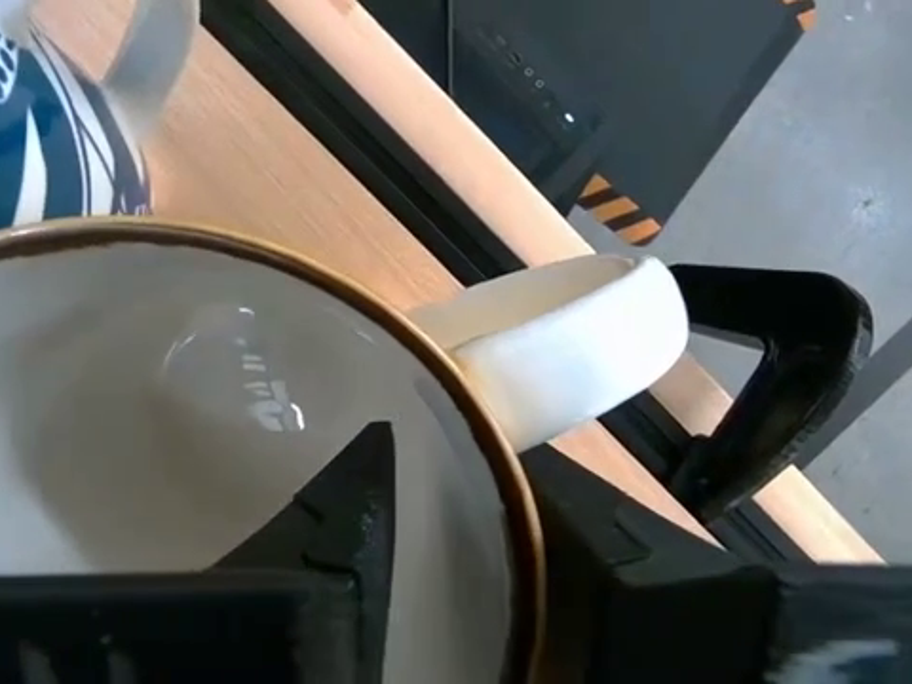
(1) How far forward must the end effector still travel before its fingertips draw even with the handle near (791, 312)?
Solution: Approximately 11.0 centimeters
(2) Left or right of the claw is the handle near (791, 312)?
Solution: Right
